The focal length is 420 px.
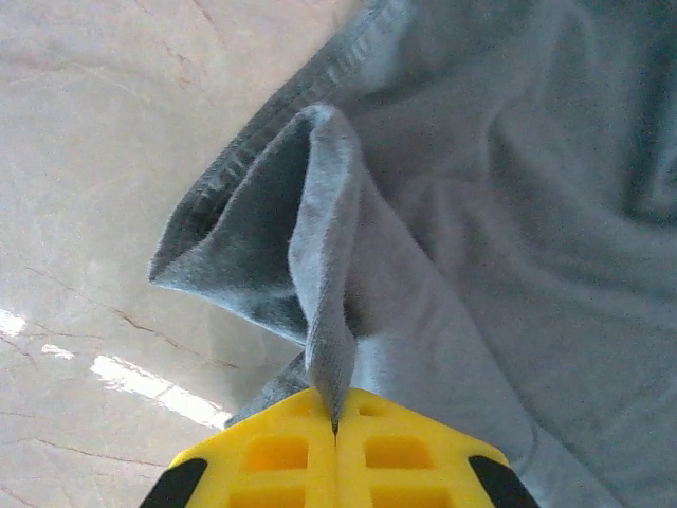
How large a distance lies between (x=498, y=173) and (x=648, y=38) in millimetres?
90

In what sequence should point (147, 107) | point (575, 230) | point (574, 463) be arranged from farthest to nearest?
1. point (574, 463)
2. point (575, 230)
3. point (147, 107)

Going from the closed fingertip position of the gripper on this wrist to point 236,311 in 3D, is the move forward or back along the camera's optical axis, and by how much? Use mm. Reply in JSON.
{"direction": "forward", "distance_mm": 51}

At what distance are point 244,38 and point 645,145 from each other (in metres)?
0.183

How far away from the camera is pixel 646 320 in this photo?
0.219m

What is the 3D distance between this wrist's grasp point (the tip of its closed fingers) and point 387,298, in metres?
0.066

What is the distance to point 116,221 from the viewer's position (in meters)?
0.132

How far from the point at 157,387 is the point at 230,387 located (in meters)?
0.027

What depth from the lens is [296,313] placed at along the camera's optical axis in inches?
5.86

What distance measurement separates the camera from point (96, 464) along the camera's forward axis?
0.500ft

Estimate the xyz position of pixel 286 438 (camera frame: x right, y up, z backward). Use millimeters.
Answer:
(-8, -31, -70)

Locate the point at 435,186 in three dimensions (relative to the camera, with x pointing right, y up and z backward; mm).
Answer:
(40, 27, -162)

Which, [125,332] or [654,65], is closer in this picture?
[125,332]

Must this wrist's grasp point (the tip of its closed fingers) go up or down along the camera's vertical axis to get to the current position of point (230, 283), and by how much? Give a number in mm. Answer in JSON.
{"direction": "up", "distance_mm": 26}

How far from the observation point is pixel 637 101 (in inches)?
7.22

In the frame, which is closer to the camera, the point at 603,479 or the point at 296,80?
the point at 296,80

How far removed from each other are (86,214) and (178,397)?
7.4 centimetres

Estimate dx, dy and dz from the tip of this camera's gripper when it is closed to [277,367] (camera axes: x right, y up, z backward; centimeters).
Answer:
(-2.3, -1.0, -7.4)

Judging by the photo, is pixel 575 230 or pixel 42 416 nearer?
pixel 42 416

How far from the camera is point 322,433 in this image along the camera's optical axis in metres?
0.070

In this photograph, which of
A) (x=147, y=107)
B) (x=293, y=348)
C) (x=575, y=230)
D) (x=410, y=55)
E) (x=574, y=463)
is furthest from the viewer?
(x=574, y=463)

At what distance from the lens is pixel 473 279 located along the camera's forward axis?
0.596ft

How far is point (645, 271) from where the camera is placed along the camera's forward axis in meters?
0.207

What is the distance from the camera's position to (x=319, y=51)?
0.452ft

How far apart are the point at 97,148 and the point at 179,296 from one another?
5.4 centimetres

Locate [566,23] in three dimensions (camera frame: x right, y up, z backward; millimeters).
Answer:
(93, 92, -163)

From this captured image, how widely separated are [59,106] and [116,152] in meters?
0.019
